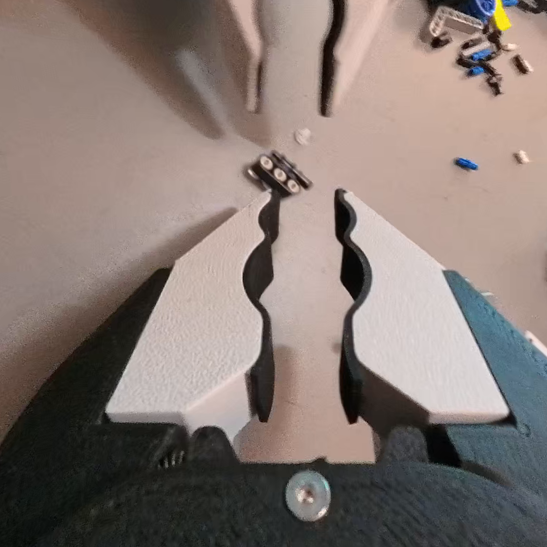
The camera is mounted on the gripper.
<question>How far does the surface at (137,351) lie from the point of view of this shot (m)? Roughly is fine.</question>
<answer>0.08 m</answer>
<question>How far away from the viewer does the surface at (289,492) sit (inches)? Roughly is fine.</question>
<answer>2 in</answer>
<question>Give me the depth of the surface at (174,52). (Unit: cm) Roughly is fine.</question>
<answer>16 cm</answer>
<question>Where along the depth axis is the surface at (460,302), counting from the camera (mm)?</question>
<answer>82 mm</answer>
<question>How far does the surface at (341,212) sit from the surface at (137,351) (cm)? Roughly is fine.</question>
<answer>7 cm</answer>
